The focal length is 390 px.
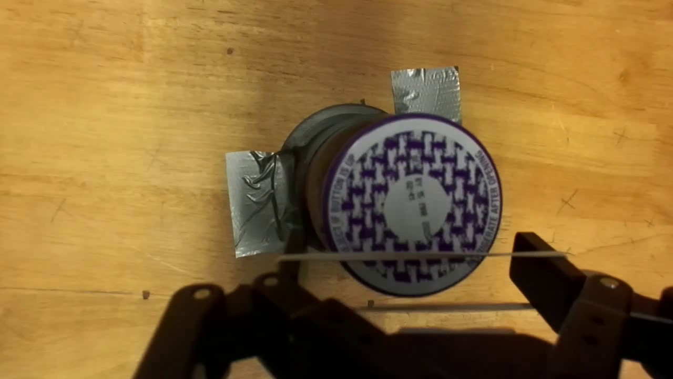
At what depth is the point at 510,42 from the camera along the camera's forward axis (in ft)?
0.893

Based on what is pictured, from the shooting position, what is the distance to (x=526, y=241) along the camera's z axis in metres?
0.149

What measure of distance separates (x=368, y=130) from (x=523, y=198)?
0.666 ft

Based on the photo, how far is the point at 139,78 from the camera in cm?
23.9

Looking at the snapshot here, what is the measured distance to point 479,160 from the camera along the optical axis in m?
0.132

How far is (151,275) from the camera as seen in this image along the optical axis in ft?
0.822

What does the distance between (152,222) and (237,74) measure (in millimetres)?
110

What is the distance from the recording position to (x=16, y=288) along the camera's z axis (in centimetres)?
24.0

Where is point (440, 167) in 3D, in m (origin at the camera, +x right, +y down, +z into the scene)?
(0.035, -0.008, 0.131)

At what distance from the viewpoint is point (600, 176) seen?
29.1 cm

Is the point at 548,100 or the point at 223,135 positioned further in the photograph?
the point at 548,100

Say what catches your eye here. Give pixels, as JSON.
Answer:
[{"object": "thin pale rubber band", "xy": [389, 256]}]

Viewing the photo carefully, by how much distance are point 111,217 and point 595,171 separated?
0.341 meters

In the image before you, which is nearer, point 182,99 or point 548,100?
point 182,99

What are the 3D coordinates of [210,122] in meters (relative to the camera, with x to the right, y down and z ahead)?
(-0.083, -0.044, 0.248)

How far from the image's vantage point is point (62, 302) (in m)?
0.244

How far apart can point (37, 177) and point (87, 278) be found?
6.9 cm

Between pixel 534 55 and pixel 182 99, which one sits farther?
pixel 534 55
